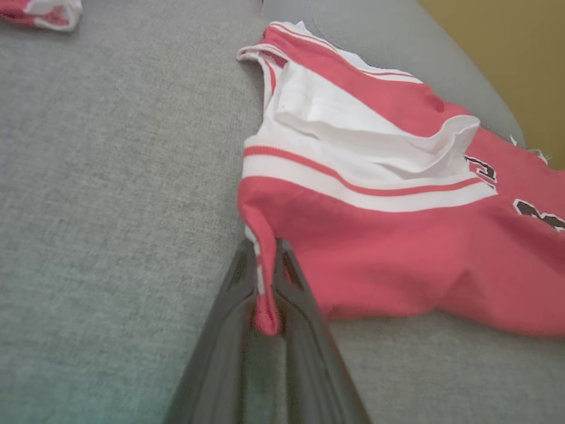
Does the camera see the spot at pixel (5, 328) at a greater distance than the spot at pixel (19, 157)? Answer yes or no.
no
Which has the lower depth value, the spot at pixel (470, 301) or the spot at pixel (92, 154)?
the spot at pixel (92, 154)
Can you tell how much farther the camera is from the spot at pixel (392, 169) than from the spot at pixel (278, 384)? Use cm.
6.5 centimeters
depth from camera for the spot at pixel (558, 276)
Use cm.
16.8 centimeters
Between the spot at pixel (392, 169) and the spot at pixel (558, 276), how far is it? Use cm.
12.2 centimeters
